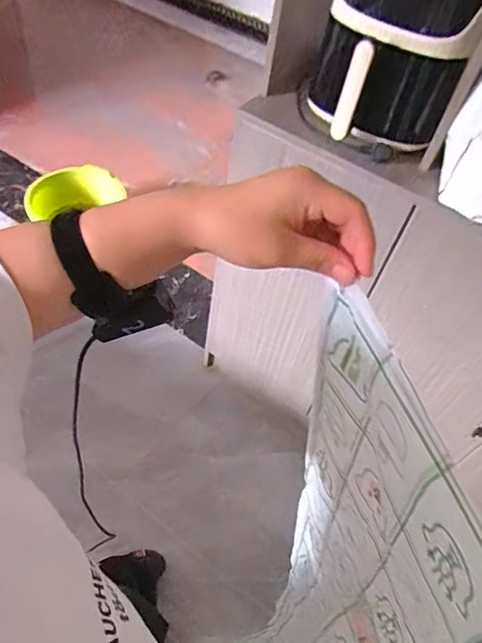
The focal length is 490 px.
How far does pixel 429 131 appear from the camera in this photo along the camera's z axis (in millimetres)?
972

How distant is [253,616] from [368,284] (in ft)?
2.977

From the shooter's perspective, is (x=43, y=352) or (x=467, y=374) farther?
(x=43, y=352)

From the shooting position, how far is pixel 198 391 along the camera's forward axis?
157.6 cm

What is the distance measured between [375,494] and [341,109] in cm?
74.8

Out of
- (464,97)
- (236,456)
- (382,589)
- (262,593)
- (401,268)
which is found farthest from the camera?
(236,456)

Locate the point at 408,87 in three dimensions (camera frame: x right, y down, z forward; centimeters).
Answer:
(27.0, -36.8, 95.6)

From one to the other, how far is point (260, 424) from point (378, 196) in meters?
0.792

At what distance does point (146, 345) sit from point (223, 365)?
0.282 m

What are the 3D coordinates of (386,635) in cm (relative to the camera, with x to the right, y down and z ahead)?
(11.6, 25.4, 36.2)

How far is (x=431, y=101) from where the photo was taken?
95.1cm

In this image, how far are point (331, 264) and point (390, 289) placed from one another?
0.755 metres

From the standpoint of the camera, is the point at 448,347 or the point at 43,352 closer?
the point at 448,347

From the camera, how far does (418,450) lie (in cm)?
27.5

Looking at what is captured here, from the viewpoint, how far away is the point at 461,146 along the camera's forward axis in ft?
3.065

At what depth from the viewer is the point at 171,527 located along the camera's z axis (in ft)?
4.338

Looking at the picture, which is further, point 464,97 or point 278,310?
point 278,310

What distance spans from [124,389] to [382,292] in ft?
2.859

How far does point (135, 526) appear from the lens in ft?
4.281

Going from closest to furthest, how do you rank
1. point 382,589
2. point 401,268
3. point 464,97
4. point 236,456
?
point 382,589 → point 464,97 → point 401,268 → point 236,456

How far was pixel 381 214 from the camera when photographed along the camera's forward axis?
3.274ft

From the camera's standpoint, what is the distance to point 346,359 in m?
0.362

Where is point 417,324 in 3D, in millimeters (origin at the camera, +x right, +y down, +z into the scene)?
(354, 30, 1068)
